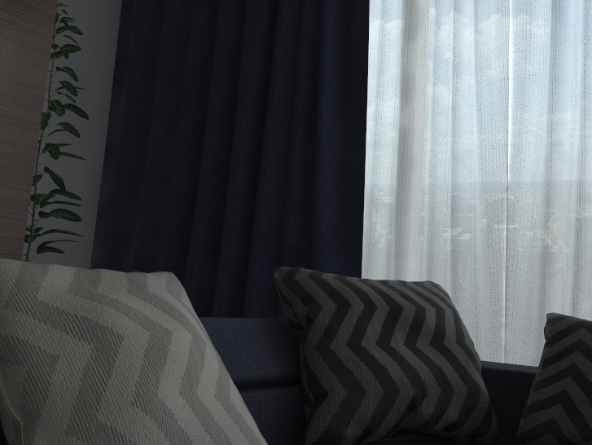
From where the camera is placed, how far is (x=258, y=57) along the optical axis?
11.1ft

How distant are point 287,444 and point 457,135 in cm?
152

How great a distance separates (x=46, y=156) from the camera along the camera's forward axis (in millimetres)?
3628

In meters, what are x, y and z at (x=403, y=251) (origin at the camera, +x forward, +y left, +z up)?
(2.93, -0.44, -0.12)

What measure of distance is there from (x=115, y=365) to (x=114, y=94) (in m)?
3.10

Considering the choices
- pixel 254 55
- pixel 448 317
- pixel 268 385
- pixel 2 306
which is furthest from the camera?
pixel 254 55

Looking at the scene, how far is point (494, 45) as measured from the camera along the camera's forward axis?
9.35 feet

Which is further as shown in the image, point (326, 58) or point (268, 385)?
point (326, 58)

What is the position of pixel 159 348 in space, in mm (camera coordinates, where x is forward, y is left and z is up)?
(1158, 214, -196)

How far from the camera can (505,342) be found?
269 cm

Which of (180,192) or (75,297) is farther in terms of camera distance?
(180,192)

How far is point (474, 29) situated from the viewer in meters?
2.88

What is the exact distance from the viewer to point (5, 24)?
2254mm

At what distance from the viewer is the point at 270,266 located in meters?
3.25

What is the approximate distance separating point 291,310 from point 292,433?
0.31m

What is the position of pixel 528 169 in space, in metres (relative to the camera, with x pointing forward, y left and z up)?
(2.73, -0.89, 0.20)

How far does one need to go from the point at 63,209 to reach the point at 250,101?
3.20ft

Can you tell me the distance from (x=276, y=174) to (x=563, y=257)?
4.26 ft

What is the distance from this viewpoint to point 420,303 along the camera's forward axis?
2.00 m

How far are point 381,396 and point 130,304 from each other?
0.80 m

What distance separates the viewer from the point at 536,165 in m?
2.74

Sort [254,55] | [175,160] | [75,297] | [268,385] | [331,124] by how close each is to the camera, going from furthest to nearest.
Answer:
1. [175,160]
2. [254,55]
3. [331,124]
4. [268,385]
5. [75,297]
